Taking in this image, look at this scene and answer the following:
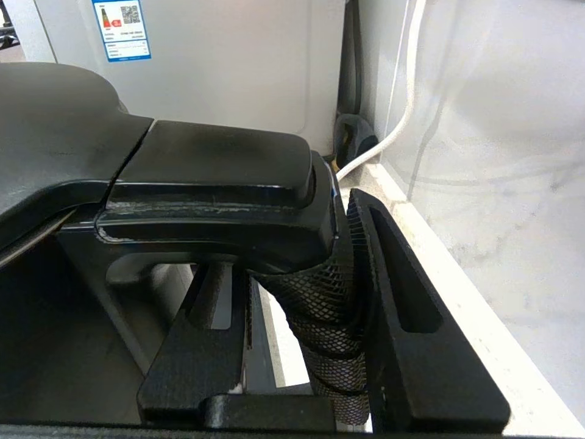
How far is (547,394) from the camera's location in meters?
0.278

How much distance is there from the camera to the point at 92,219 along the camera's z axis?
0.072m

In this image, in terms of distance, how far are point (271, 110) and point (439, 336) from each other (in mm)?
405

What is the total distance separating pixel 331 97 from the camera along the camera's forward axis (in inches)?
18.37

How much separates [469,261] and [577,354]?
0.107 metres

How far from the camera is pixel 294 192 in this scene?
0.245 feet

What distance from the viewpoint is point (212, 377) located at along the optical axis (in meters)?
0.070

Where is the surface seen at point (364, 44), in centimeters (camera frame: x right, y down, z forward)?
(8.1, -20.0, 46.1)

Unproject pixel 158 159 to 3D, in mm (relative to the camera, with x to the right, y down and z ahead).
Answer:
(-26, -12, 77)

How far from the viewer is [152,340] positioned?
0.369ft

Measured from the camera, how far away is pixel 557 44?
0.772ft

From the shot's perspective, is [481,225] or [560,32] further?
[481,225]

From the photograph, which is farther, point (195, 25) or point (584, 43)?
point (195, 25)

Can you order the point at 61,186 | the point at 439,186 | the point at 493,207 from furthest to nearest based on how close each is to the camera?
the point at 439,186 → the point at 493,207 → the point at 61,186

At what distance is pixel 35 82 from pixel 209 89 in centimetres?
32.8

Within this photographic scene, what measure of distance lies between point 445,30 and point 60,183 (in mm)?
334

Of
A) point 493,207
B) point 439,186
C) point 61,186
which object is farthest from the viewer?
point 439,186

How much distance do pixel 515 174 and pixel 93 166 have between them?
283 mm

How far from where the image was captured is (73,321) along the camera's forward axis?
0.291ft

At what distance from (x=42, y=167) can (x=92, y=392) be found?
0.065 metres

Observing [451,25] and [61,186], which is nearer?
[61,186]

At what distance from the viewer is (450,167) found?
0.354 m

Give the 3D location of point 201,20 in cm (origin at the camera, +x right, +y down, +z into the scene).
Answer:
(-8.6, -18.7, 37.3)
